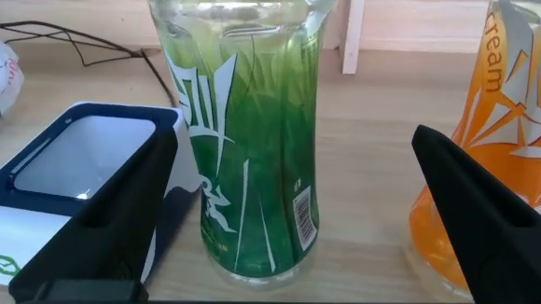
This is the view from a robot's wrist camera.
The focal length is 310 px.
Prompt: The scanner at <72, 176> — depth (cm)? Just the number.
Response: 17.8

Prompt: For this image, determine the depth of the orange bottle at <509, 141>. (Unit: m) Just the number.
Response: 0.117

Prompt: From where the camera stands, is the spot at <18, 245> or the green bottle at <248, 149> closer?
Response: green bottle at <248, 149>

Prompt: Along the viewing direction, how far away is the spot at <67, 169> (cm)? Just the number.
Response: 18.2

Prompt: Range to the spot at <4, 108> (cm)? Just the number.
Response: 34.7

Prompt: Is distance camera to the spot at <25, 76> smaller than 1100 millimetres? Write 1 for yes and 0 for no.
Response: 1

